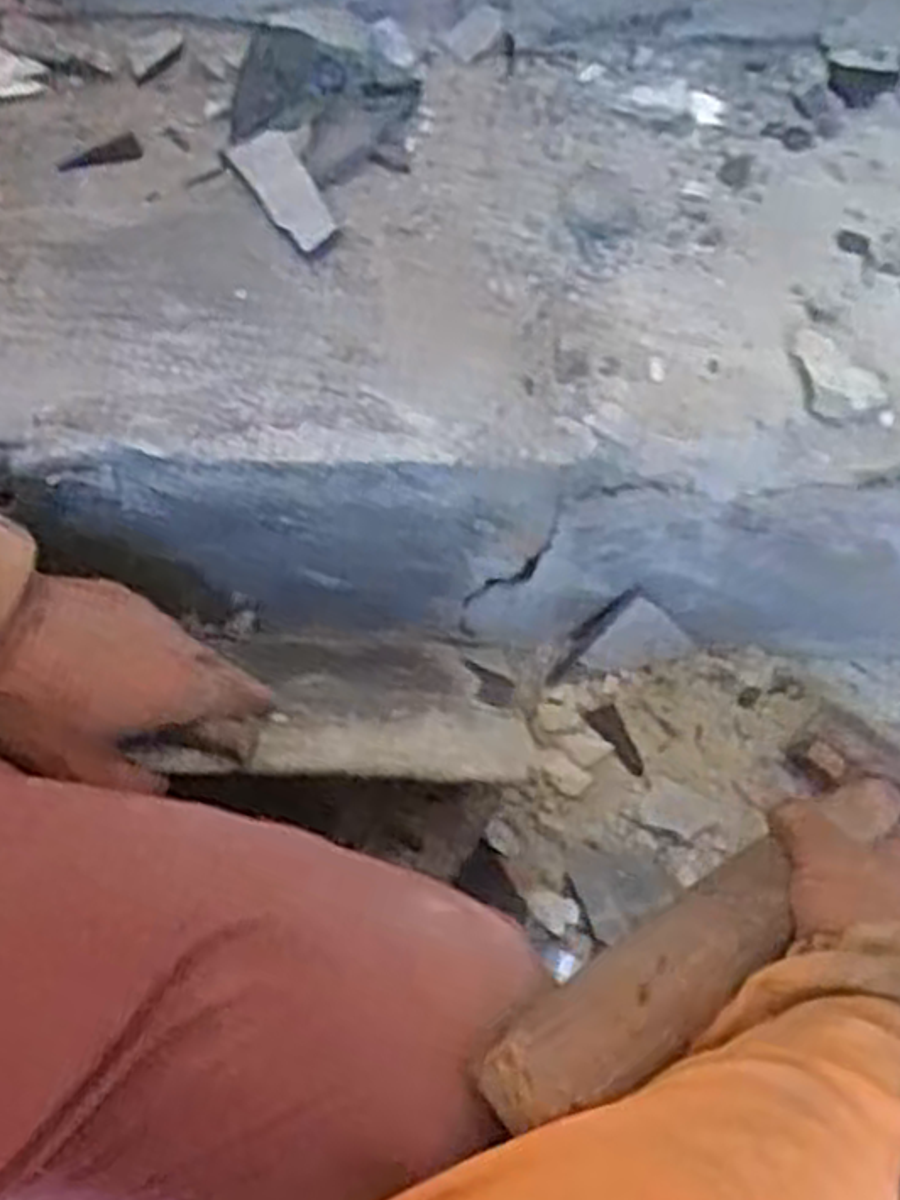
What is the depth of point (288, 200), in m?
0.594
